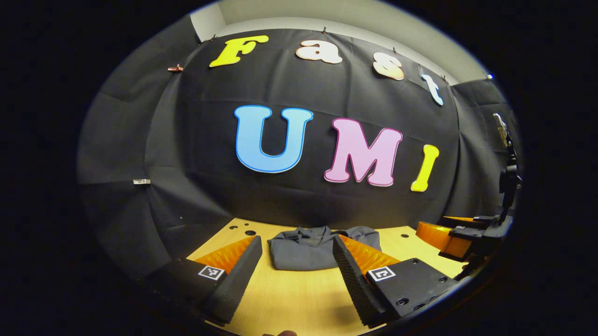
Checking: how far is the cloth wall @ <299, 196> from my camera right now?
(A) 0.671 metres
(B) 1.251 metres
(A) 0.671 metres
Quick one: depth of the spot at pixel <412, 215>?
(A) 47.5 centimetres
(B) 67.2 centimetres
(B) 67.2 centimetres
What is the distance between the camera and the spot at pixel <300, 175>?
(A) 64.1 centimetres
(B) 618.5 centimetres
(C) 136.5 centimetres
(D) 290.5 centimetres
(A) 64.1 centimetres
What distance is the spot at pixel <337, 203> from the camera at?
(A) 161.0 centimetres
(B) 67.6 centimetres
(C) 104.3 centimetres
(B) 67.6 centimetres
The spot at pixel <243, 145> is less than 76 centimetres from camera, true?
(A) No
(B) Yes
(B) Yes
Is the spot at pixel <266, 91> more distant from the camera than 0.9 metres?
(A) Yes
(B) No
(B) No
